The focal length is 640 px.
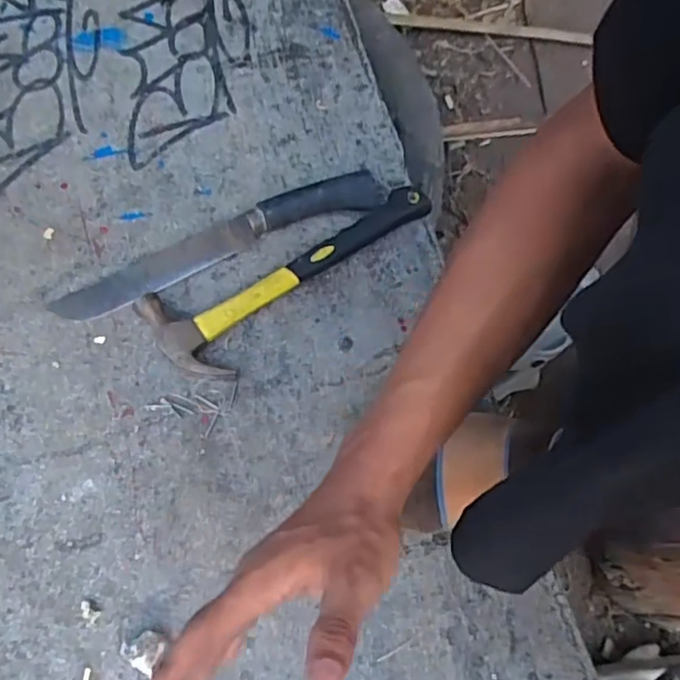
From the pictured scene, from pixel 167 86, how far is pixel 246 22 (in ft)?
0.36

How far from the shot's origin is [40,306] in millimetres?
519

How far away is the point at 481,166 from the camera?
38.07 inches

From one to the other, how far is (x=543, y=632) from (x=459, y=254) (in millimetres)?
314

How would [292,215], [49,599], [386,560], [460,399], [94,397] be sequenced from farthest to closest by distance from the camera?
[292,215] > [94,397] > [49,599] > [460,399] > [386,560]

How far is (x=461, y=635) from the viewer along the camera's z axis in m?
0.49

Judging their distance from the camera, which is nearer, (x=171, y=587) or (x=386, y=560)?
(x=386, y=560)

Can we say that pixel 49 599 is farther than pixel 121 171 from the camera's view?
No

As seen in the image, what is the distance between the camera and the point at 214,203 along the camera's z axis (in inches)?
22.64

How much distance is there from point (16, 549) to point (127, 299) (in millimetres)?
218

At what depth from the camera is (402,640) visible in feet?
1.56

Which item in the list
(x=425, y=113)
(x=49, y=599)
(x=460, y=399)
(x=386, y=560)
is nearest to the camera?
(x=386, y=560)

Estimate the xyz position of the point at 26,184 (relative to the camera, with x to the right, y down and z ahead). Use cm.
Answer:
(-27.9, -13.8, 55.4)

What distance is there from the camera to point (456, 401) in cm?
35.2

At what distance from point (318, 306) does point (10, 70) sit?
1.210ft

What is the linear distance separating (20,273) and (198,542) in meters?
0.28

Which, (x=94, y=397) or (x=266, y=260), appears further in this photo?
(x=266, y=260)

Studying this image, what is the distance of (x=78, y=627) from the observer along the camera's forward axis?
0.44 m

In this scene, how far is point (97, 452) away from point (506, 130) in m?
0.77

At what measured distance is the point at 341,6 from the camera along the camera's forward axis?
2.178 feet

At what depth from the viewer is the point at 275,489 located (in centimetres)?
50.1

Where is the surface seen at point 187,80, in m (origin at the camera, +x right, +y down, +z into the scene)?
(-0.144, -0.243, 0.609)

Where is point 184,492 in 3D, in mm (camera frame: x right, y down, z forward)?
(-123, 121, 490)
